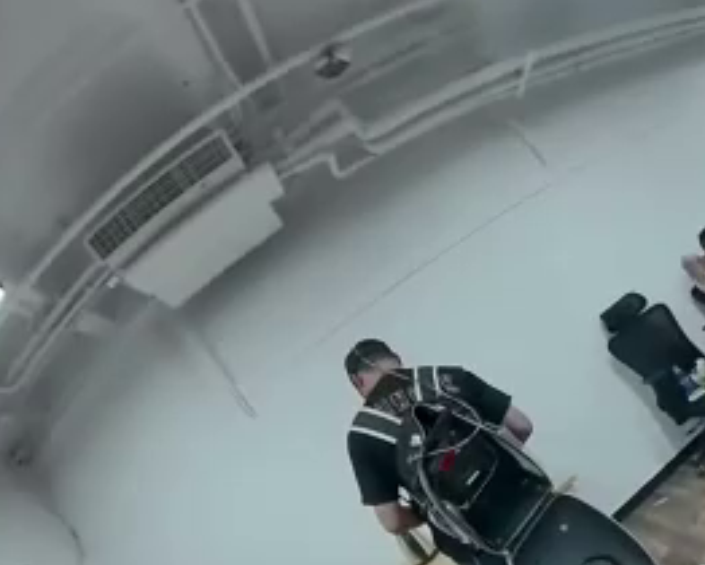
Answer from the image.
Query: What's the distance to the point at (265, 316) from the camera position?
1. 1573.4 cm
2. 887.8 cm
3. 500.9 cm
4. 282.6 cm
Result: 4
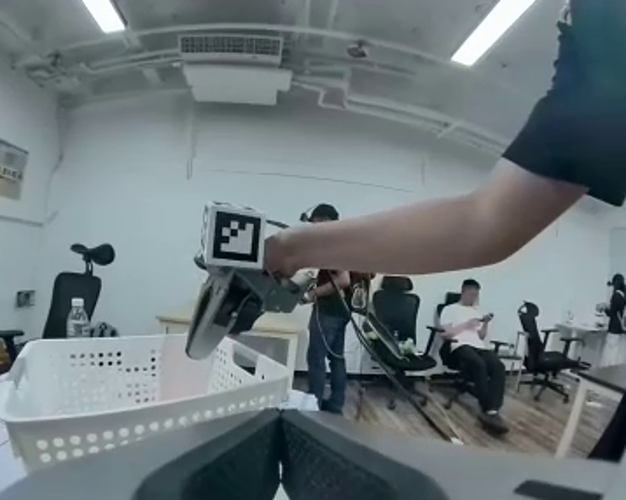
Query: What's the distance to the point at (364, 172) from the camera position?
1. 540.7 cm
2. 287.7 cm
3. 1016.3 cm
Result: 2
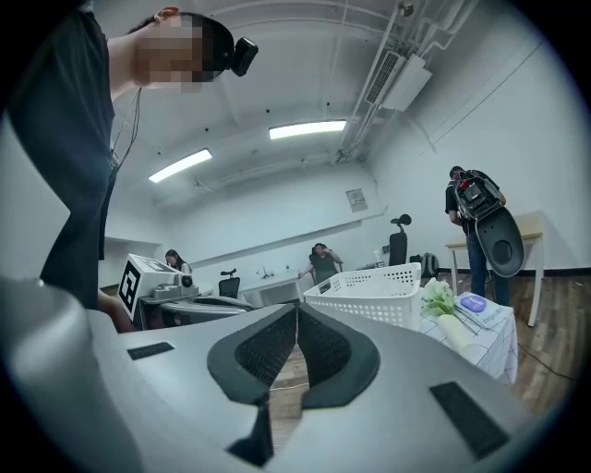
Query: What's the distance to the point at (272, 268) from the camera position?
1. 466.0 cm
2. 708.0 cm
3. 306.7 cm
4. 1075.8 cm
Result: 3
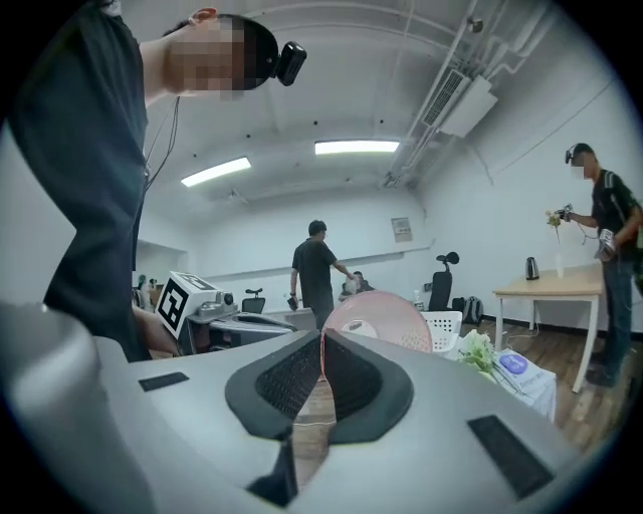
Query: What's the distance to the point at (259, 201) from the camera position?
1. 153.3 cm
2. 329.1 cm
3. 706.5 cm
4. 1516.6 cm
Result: 2
